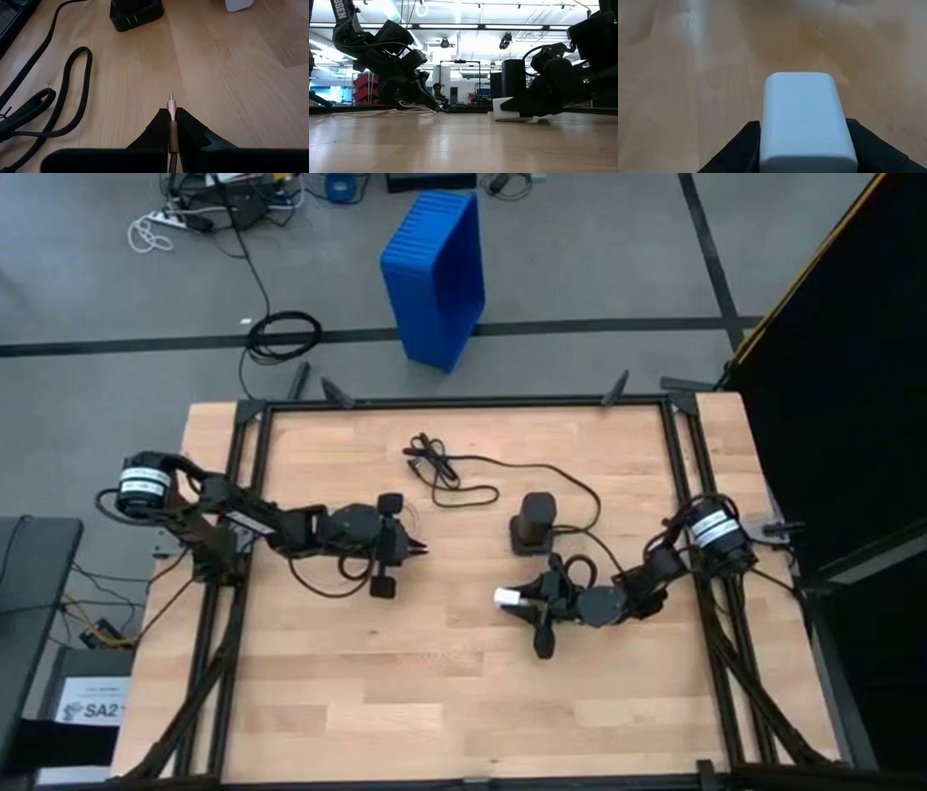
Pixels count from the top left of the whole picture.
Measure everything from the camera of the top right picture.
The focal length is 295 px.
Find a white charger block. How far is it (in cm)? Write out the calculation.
Location: (806, 141)
Edge pixels: (759, 158), (856, 158)
Size in pixels = 856 - 759 = 97 px
Actual size: about 2.3 cm
Depth = focal length * actual size / size in pixels = 295 * 2.3 / 97 = 7.0 cm
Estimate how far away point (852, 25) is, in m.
0.209
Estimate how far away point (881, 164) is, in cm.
7.2
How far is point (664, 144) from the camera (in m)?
0.152
